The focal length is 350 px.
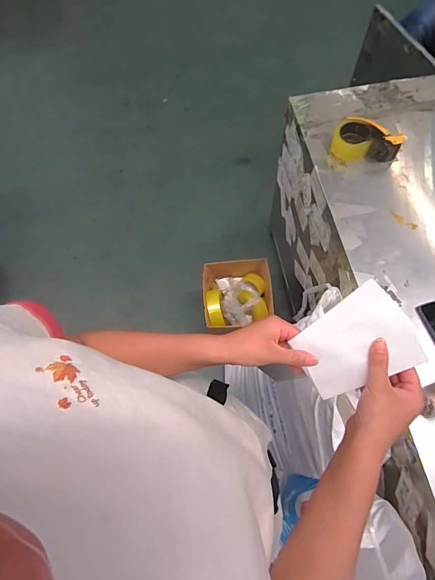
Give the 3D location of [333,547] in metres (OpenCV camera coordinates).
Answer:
(0.118, 0.260, 0.361)

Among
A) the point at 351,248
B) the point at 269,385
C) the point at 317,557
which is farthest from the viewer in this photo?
the point at 269,385

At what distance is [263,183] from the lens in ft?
6.53

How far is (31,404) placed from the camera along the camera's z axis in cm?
24.5

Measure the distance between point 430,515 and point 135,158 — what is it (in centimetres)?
228.2

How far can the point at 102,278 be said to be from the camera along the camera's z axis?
1.85 metres

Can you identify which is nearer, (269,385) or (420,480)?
(420,480)

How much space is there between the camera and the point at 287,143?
121.0 cm

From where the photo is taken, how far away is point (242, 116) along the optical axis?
2193 mm

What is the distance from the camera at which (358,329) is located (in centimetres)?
42.0

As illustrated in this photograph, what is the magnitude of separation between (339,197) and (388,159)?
0.19m

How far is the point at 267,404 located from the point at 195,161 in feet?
5.33

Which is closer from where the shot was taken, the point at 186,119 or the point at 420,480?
the point at 420,480

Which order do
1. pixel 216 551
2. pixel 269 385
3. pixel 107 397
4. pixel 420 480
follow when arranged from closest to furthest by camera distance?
pixel 216 551, pixel 107 397, pixel 420 480, pixel 269 385

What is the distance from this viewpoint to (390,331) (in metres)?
0.41

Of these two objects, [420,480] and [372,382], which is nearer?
[372,382]

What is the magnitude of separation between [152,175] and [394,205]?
1658 millimetres

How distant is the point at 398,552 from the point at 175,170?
206.6 cm

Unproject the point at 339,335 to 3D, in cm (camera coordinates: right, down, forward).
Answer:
(15.1, 5.6, 42.8)

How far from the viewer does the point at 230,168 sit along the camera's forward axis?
211.4 cm

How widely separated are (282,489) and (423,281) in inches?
34.16

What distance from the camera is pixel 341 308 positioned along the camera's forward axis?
426mm

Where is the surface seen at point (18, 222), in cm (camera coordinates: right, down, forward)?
(-119.5, -40.6, 205.8)
